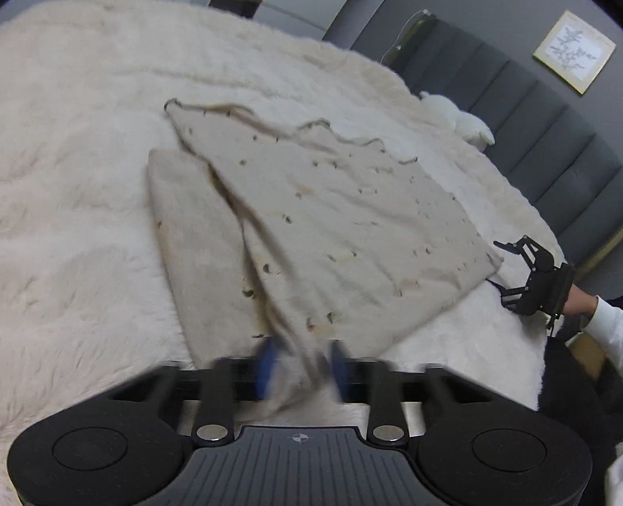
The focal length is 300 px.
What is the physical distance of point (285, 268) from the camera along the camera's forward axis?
0.174m

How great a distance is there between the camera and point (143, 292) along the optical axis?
0.132 metres

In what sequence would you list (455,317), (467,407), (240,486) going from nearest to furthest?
(240,486) < (467,407) < (455,317)

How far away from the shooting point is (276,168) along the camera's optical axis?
264mm

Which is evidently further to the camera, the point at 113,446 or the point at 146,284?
the point at 146,284

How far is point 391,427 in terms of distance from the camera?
0.061 meters

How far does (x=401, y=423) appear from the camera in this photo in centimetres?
6.2

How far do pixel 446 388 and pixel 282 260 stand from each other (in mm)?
122

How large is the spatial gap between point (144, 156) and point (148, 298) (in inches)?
4.69

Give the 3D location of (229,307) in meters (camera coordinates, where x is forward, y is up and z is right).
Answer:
(0.146, -0.027, -0.042)

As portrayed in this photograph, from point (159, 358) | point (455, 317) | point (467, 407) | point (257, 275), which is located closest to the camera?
point (467, 407)

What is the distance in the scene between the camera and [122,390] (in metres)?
0.067

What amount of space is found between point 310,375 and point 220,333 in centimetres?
4.8

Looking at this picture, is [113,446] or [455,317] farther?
[455,317]

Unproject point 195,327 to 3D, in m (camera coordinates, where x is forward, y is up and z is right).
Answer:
(0.130, -0.035, -0.055)

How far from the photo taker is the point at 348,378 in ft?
0.313

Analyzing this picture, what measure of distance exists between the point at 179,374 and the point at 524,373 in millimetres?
389

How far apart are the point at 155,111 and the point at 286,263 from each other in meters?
0.205

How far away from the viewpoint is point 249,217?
19.3 cm

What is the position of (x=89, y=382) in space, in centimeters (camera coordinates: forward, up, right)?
(8.8, -5.1, -9.1)

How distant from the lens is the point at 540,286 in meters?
0.320

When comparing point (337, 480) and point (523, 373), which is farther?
point (523, 373)
